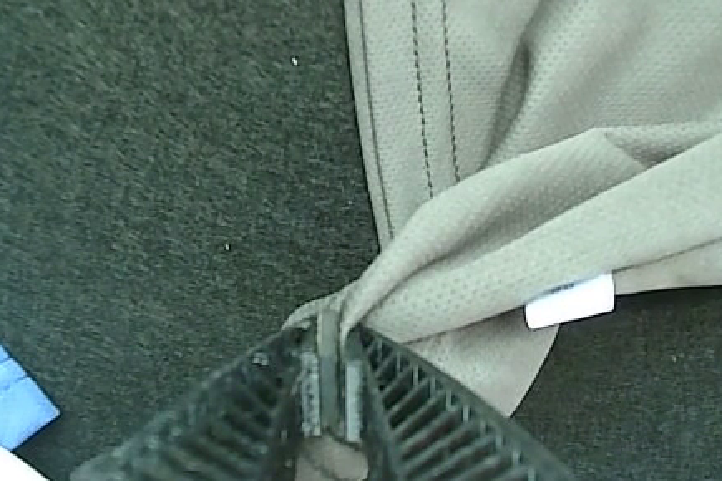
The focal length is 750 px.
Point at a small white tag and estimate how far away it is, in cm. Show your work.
Pixel: (571, 306)
Edge pixels: (525, 313), (614, 291)
Span in pixels = √((614 - 525)² + (313 - 291)²) = 92 px
True span ≈ 1.8 cm
Depth = focal length · true span / span in pixels = 750 · 1.8 / 92 = 14.7 cm
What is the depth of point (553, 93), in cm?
15.0
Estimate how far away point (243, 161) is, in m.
0.170
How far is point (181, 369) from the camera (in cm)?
18.7
